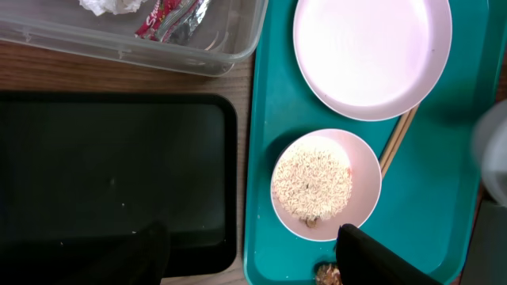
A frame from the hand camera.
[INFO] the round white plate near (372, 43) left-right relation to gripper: right
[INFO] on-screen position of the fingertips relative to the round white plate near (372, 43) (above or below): below
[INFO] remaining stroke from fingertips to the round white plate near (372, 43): 25.0 cm
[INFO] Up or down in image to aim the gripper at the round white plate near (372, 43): up
